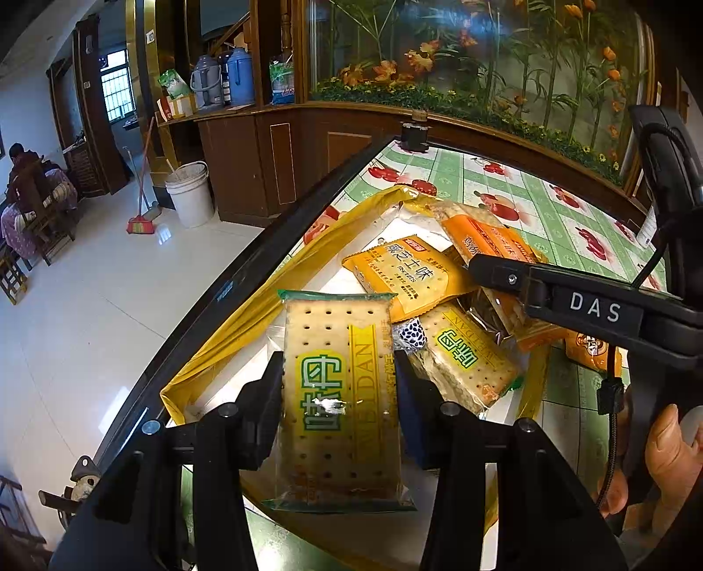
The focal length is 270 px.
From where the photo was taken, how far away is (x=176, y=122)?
1.220 m

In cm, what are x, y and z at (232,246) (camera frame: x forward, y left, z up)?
(148.5, 61.7, 24.4)

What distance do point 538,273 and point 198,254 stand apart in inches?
64.92

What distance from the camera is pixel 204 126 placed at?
1189mm

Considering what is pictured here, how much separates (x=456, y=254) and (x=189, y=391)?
216 millimetres

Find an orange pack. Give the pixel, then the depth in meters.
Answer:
[488,246], 0.150 meters

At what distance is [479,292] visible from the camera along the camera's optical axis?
0.192 meters

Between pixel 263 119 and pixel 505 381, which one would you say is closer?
pixel 505 381

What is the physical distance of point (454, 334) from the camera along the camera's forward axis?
0.582 ft

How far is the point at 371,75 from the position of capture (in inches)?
38.07

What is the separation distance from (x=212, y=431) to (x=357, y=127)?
1.343m

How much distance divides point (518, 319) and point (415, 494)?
0.380ft

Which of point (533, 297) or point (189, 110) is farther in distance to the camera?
point (189, 110)

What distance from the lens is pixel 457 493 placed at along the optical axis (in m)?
0.043

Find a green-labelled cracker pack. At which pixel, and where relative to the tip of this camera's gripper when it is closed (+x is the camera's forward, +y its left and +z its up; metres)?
(341, 404), offset (-0.034, -0.001, -0.010)

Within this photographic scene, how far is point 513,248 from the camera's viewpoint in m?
0.155

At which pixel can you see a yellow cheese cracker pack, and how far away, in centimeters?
[404, 275], 19.5 centimeters

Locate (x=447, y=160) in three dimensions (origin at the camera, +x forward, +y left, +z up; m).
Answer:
(0.484, -0.228, 0.265)

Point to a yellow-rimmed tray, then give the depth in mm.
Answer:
(229, 334), 154 mm

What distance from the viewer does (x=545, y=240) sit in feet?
0.983

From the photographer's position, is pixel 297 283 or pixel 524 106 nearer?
pixel 297 283
